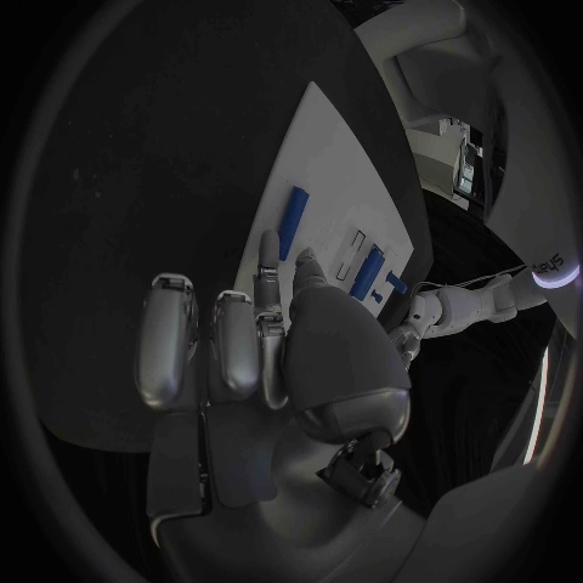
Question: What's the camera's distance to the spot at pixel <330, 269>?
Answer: 0.202 meters.

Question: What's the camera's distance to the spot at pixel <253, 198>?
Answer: 0.121 meters.

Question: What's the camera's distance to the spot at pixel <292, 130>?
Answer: 0.106 meters.

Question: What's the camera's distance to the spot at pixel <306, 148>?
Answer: 0.118 meters.

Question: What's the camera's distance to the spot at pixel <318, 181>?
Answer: 0.138 meters.

